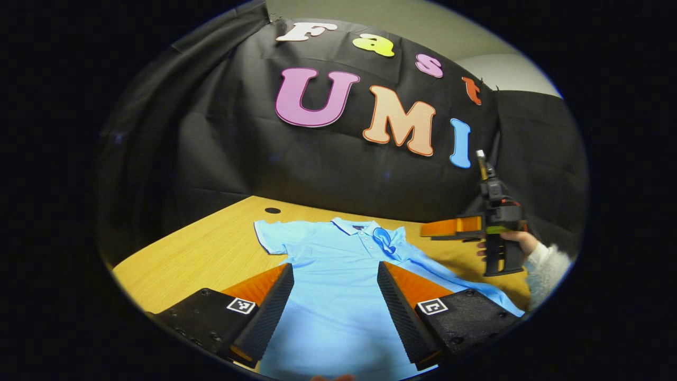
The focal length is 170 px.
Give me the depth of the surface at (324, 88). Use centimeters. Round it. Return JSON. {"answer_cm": 54}
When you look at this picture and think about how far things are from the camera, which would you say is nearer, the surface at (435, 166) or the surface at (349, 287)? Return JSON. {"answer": "surface at (349, 287)"}
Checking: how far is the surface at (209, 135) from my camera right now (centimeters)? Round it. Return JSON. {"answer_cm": 49}
